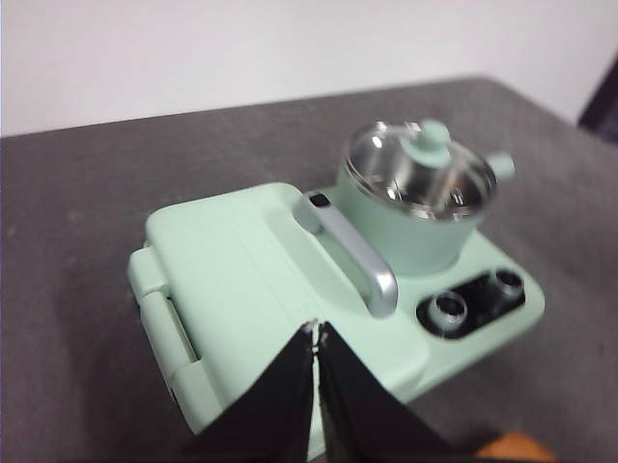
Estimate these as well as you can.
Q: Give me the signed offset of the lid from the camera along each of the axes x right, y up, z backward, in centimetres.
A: (9.1, 6.6, -43.1)
